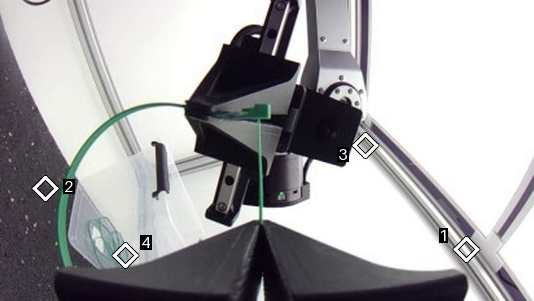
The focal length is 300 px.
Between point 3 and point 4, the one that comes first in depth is point 4.
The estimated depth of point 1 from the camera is 0.58 m.
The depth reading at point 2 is 0.33 m.
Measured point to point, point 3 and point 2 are 0.92 m apart.
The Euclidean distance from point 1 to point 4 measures 0.78 m.
